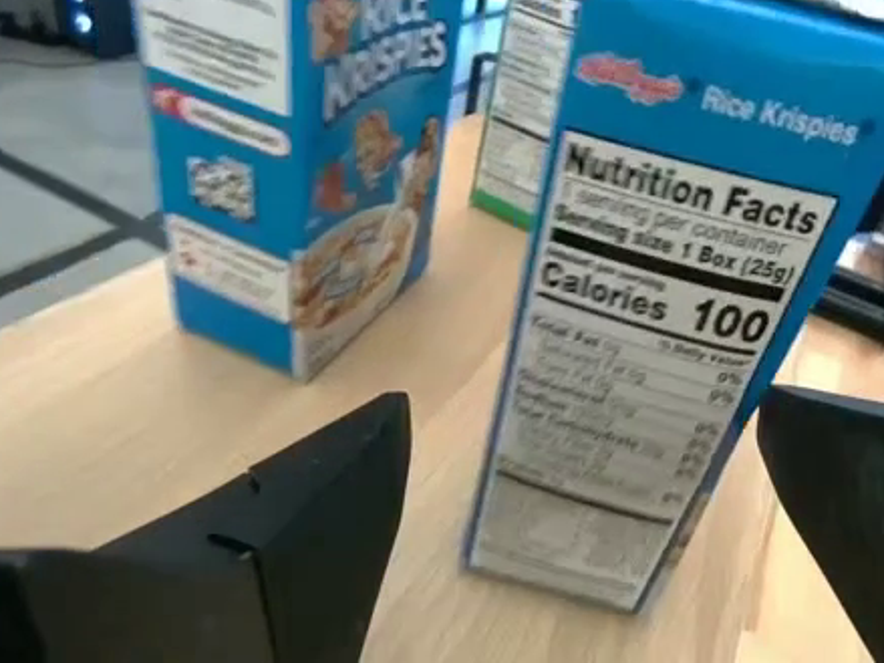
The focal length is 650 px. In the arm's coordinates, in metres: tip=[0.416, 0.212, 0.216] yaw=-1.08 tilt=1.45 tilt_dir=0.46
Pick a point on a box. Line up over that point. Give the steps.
Box: at (752, 71)
Spot straight below the gripper: (584, 420)
Error right in the picture ≈ 0.006 m
Error up in the picture ≈ -0.009 m, after correcting for the viewing angle (in raw pixels, the point is above the landing spot)
Picture right, in the arm's axes = (cos(yaw), sin(yaw)) = (cos(-1.08), sin(-1.08)) = (0.471, -0.882)
Picture up, in the arm's axes = (-sin(yaw), cos(yaw)) = (0.882, 0.471)
Move = error right × picture right + error up × picture up = 0.006 × (0.471, -0.882) + (-0.009) × (0.882, 0.471) = (-0.005, -0.010) m
New position = tip + move = (0.416, 0.212) + (-0.005, -0.010) = (0.411, 0.202) m
Length of the move = √((-0.005)² + (-0.010)²) = 0.011 m
Lined up before the move (within 0.02 m)? 0.011 < 0.02, so yes
